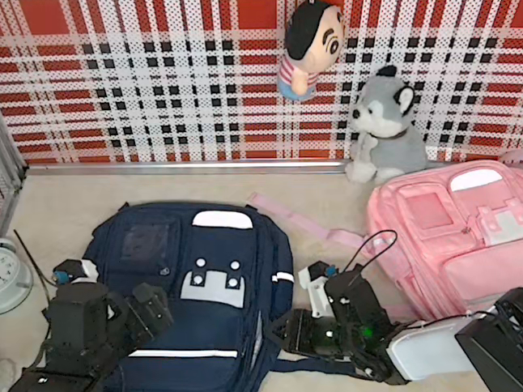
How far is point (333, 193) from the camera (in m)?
1.209
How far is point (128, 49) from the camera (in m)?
1.070
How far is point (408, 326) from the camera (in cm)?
76.7
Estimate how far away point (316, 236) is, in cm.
112.7
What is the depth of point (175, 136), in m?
1.252
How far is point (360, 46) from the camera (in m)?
1.087
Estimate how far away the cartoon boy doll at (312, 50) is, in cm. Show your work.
Actual size ≈ 15.5 cm
Edge pixels: (306, 98), (318, 1)
Size in the image = √((318 - 306)² + (98 - 1)²) = 98 px
Focal length ≈ 590 px
Distance = focal length × actual size / size in the image = 590 × 15.5 / 98 = 93.3 cm
